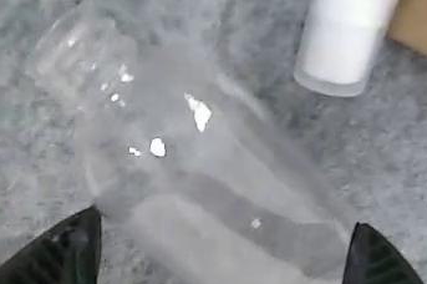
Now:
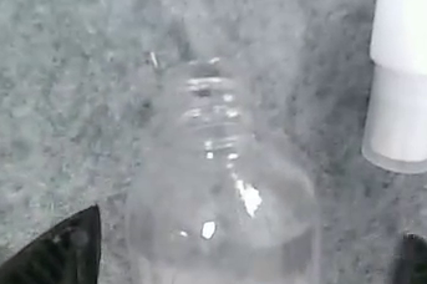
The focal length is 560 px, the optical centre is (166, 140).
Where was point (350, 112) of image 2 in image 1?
[285, 37]
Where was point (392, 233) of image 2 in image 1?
[317, 167]
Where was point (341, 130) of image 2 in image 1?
[276, 54]
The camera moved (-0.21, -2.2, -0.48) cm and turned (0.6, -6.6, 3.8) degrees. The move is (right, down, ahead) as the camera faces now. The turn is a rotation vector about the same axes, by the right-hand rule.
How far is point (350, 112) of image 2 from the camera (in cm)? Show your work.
In image 1: (285, 37)
Lens distortion: small
With the camera's turn undone = (285, 37) rotated by (-0.6, 6.6, -3.8) degrees = (347, 30)
Shift in y = 30 − 112 = -82 px
Pixels from centre = 30 − 140 = -110 px
Depth = (focal length × move down − pixels from centre × move ahead) ÷ shift = (560 × (-2.2) − (-110) × (-0.48)) ÷ (-82) = (-1232 − 52.8) ÷ (-82) = -1284.8 ÷ (-82) = 15.7 cm
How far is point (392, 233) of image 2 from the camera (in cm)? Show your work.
In image 1: (317, 167)
Lens distortion: small
With the camera's turn undone = (317, 167) rotated by (-0.6, 6.6, -3.8) degrees = (391, 161)
Shift in y = 161 − 233 = -72 px
Pixels from centre = 161 − 140 = 21 px
Depth = (focal length × move down − pixels from centre × move ahead) ÷ shift = (560 × (-2.2) − 21 × (-0.48)) ÷ (-72) = (-1232 − (-10.08)) ÷ (-72) = -1221.92 ÷ (-72) = 17.0 cm
